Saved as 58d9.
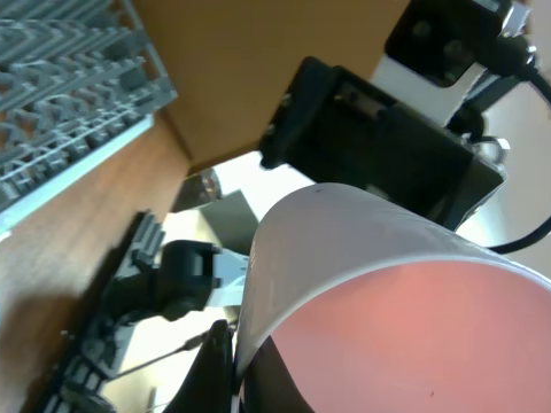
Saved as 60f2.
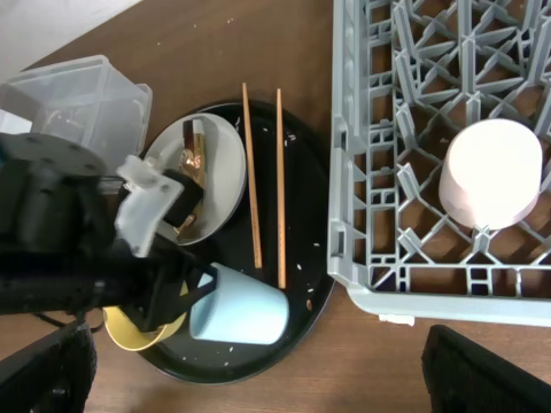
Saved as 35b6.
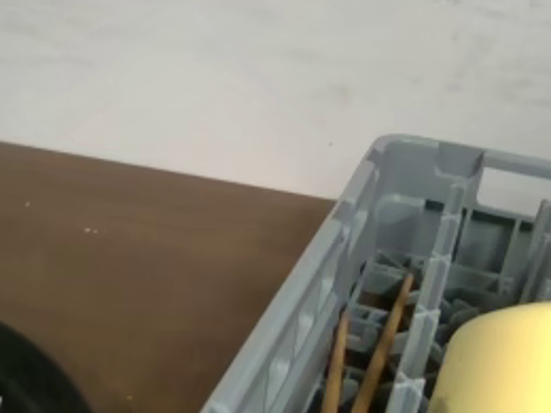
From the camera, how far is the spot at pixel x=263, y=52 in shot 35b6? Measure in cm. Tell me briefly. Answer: Roughly 59.7cm.
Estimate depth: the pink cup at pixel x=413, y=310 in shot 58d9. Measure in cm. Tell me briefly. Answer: 11.9cm.
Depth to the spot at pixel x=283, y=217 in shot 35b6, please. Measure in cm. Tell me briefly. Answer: 59.1cm from the camera.
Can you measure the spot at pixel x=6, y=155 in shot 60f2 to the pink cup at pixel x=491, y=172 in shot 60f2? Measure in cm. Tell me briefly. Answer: About 30.6cm apart.
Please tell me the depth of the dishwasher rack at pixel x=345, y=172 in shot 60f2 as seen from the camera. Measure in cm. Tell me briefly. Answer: Roughly 32.9cm.
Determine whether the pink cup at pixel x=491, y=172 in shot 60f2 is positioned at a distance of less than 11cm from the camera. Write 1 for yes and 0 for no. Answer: 0
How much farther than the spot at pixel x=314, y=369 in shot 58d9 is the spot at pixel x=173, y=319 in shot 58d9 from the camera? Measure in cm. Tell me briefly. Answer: The gap is 34.7cm.
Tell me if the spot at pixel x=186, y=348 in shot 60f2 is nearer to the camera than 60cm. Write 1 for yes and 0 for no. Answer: 1
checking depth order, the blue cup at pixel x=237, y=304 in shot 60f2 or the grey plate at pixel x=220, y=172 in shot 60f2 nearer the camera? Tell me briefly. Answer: The blue cup is closer.
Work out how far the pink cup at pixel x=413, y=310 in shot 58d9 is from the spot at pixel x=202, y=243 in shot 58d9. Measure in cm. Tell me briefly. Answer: That's roughly 38.0cm.
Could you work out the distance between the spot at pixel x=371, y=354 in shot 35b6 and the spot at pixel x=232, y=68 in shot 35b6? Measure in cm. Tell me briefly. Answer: About 30.3cm apart.
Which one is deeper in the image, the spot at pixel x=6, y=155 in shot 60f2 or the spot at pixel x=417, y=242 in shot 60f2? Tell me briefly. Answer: The spot at pixel x=417, y=242 in shot 60f2, it's more distant.
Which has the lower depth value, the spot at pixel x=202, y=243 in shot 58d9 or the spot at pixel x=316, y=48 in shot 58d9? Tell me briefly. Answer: The spot at pixel x=202, y=243 in shot 58d9 is closest.
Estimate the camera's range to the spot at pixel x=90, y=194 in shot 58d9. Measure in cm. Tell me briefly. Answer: Estimated at 54.2cm.
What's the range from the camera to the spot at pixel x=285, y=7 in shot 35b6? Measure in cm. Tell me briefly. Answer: Roughly 58.1cm from the viewpoint.
